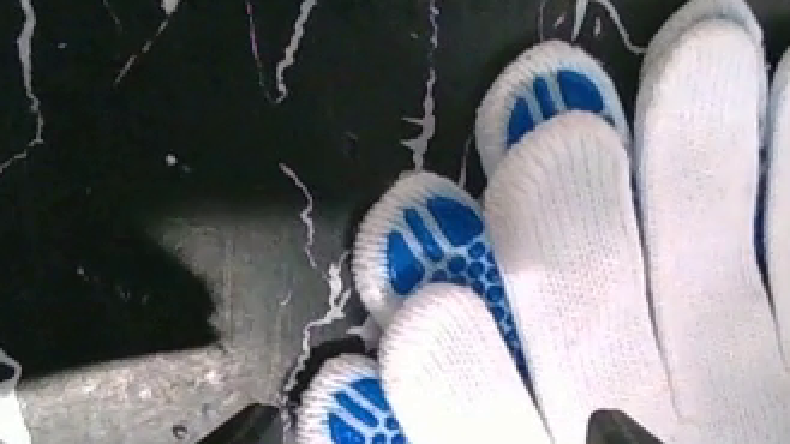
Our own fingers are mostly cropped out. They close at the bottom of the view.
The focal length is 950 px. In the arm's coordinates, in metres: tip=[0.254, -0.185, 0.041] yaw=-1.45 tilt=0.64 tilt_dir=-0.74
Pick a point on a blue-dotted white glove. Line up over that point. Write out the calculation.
Blue-dotted white glove: pixel (692, 279)
Spot straight below the gripper: (373, 367)
Error right in the image ≈ 0.068 m
Error up in the image ≈ 0.004 m
Image right, in the arm's axes = (cos(yaw), sin(yaw)) = (cos(-1.45), sin(-1.45)) = (0.121, -0.993)
Image up, in the arm's axes = (-sin(yaw), cos(yaw)) = (0.993, 0.121)
Move = error right · image right + error up · image up = 0.068 · (0.121, -0.993) + 0.004 · (0.993, 0.121) = (0.012, -0.067) m
New position = tip + move = (0.254, -0.185) + (0.012, -0.067) = (0.266, -0.252) m
Distance to move = √(0.012² + (-0.067)²) = 0.068 m
Already lined up (within 0.02 m)? 0.068 ≥ 0.02, so no
